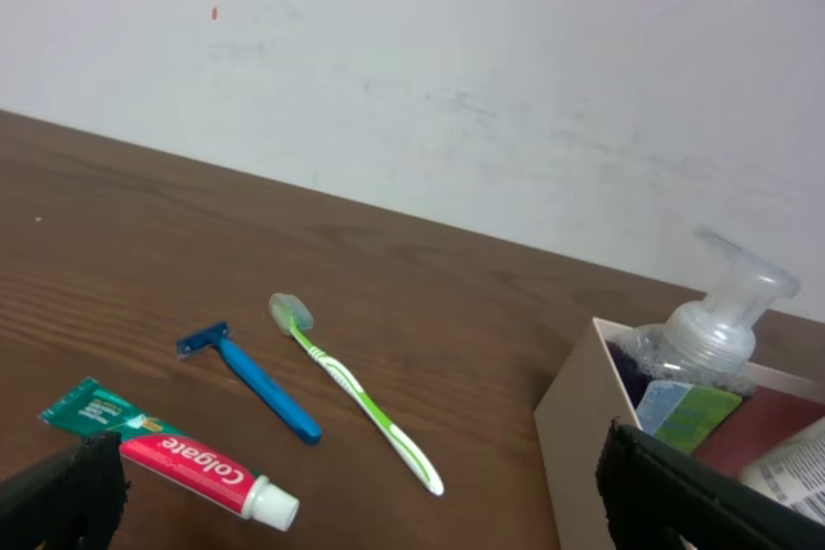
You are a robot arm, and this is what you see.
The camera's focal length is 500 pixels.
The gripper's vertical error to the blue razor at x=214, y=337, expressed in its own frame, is 12 centimeters down.
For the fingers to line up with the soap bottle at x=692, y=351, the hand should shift 19 centimeters right.
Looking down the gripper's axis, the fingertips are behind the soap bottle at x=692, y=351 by 16 centimeters.
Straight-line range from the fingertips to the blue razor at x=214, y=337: 27 centimeters.
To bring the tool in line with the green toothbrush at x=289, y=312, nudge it left.
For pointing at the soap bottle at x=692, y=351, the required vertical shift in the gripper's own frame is down.
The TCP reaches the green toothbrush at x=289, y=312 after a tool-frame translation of 5 centimeters left, 12 centimeters down and 26 centimeters forward.
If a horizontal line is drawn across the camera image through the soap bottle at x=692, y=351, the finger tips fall below it.
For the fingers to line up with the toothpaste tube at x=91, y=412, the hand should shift 14 centimeters left.
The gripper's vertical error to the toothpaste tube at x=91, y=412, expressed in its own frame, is 11 centimeters down.
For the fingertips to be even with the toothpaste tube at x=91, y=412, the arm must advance 14 centimeters.
